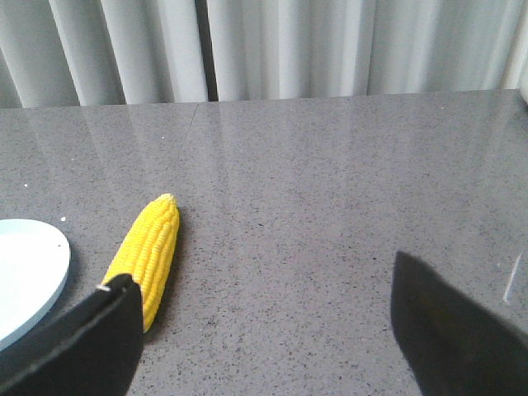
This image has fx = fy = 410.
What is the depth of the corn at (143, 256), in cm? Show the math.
True size ≈ 4.9 cm
Endpoints: (120, 246), (170, 268)
Apparent size = √((170 - 120)² + (268 - 246)²) = 55 px
Depth = focal length · true size / apparent size = 410 · 4.9 / 55 = 36.5 cm
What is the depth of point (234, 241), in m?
0.431
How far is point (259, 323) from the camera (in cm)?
34.4
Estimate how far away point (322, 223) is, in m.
0.450
